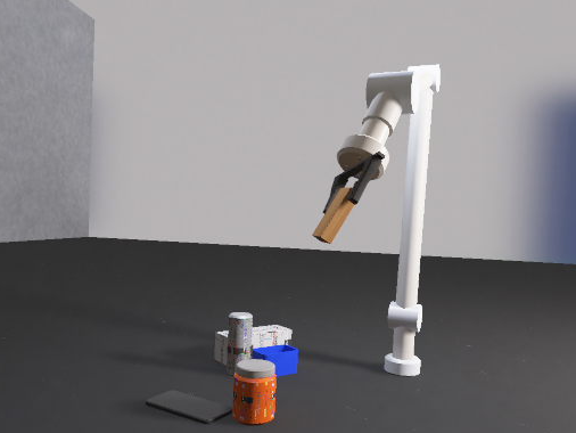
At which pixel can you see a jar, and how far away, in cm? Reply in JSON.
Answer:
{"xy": [254, 392], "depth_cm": 82.7}

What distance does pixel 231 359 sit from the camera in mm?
1085

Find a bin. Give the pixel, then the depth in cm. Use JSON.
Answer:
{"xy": [280, 359], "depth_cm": 110.3}

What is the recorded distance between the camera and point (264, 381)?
83.4 cm

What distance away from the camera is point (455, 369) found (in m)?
1.21

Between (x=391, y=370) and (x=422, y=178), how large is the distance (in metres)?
0.46

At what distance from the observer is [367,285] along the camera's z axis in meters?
2.71

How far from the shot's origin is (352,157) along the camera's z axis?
71.2 centimetres

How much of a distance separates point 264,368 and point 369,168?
0.40 m

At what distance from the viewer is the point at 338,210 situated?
0.67 m

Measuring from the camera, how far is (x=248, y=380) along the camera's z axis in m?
0.83

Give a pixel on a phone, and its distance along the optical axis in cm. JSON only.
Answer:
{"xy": [189, 407], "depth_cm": 88.2}

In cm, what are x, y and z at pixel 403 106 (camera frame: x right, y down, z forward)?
(17.4, -16.5, 75.8)

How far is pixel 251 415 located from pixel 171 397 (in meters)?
0.19

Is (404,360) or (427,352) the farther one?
(427,352)

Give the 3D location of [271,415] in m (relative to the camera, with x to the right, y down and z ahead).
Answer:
(-0.028, 0.340, 0.846)

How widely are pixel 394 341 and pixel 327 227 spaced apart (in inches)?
23.86

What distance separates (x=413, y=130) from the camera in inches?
47.05

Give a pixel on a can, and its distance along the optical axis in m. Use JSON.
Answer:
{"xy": [238, 340], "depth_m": 1.081}
